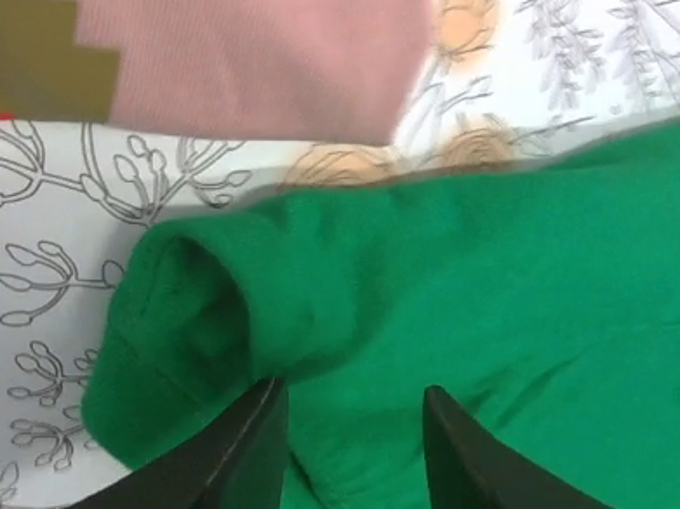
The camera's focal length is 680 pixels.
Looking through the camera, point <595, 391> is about 0.228 meters away.
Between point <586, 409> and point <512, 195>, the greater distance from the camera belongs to point <586, 409>.
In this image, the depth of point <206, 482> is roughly 0.087 meters.
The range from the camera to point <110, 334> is 0.135 meters.
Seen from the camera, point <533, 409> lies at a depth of 0.212 meters.
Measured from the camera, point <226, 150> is 0.143 meters away.
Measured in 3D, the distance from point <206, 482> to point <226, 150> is 0.076 meters.
